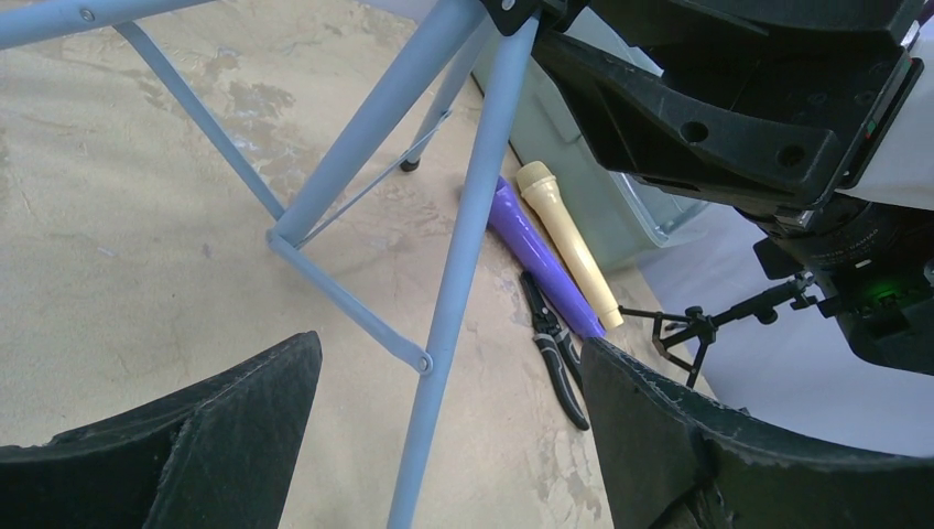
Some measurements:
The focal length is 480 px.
Swiping the purple microphone away from the gripper: left or right, from the camera's view?
Right

Judging by the camera image, is 'the gripper is not to the left of the purple microphone' true or false?
False

